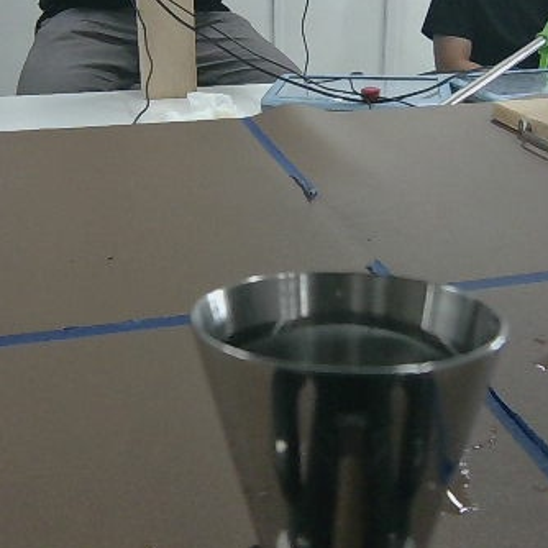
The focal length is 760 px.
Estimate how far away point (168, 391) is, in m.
0.316
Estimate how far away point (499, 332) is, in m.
0.181
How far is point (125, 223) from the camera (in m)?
0.494
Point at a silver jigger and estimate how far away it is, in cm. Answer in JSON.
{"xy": [350, 378], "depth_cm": 14.8}
